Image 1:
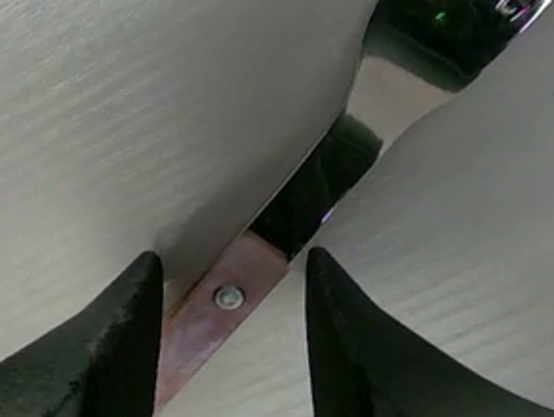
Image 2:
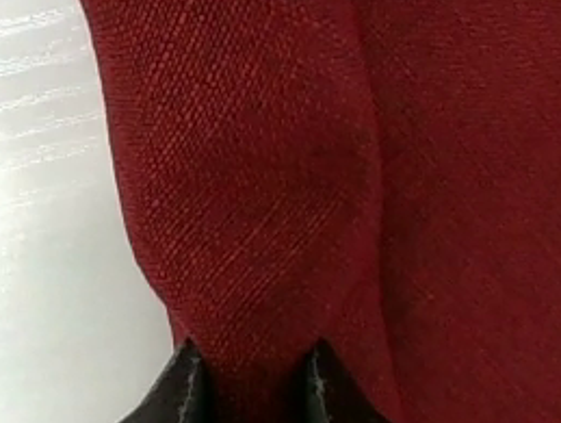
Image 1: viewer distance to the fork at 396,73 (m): 0.133
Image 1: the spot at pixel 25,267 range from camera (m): 0.148
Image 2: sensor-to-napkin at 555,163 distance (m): 0.170
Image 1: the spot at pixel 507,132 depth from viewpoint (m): 0.140
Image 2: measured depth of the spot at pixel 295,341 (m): 0.133
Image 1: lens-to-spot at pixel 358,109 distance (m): 0.136
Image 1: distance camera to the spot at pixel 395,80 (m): 0.134
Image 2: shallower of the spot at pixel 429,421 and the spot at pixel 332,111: spot at pixel 332,111
